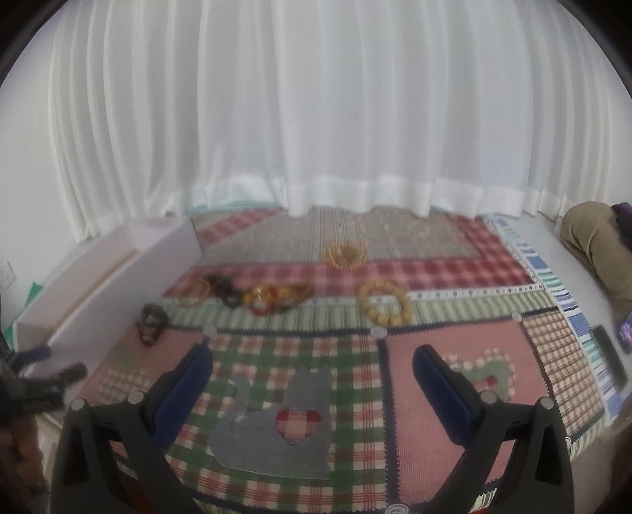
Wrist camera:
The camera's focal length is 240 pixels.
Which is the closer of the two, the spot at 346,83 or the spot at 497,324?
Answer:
spot at 497,324
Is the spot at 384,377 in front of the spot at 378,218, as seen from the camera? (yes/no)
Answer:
yes
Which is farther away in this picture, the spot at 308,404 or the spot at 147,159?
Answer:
spot at 147,159
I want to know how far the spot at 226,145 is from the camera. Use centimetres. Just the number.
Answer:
62.0
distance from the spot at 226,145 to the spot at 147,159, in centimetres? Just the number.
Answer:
28.8
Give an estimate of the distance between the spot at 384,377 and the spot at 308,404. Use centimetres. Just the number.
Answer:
9.1
